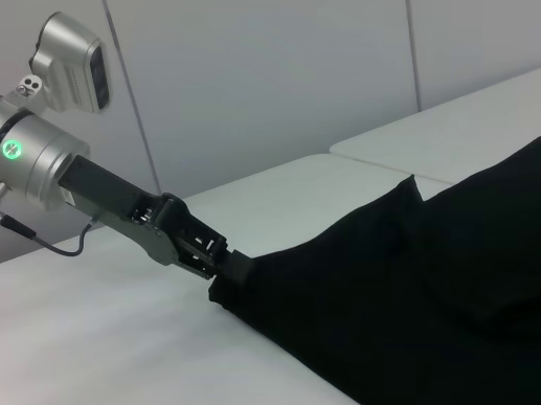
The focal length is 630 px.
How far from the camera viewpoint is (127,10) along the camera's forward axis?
30.26 inches

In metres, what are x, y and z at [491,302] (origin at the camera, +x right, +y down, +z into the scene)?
(0.142, 0.065, 0.415)

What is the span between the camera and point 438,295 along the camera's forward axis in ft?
1.425

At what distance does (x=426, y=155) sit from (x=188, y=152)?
307 millimetres

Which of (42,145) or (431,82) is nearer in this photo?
(42,145)

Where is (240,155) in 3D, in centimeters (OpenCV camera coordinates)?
(-4.1, -6.4, 86.5)

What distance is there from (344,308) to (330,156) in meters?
0.384

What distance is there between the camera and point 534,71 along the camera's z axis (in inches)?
38.49

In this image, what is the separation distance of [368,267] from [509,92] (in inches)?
20.71

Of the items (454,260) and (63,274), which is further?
(63,274)

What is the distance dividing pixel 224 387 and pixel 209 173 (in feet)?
1.625

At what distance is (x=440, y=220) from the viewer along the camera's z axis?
541 millimetres

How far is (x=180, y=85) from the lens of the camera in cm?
81.3

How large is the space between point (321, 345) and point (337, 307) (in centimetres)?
4.6

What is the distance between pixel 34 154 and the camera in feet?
1.371

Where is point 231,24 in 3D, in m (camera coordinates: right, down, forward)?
(-0.050, -0.227, 0.815)

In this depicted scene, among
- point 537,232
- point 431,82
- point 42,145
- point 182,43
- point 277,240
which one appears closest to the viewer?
point 42,145

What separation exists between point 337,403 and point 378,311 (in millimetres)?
93

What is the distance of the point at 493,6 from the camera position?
940 millimetres

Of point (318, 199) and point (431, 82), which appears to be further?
point (431, 82)

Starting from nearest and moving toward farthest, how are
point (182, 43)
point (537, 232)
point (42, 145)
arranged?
1. point (42, 145)
2. point (537, 232)
3. point (182, 43)

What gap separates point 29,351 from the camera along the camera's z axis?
0.485 metres

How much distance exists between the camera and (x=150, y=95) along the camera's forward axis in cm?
80.4
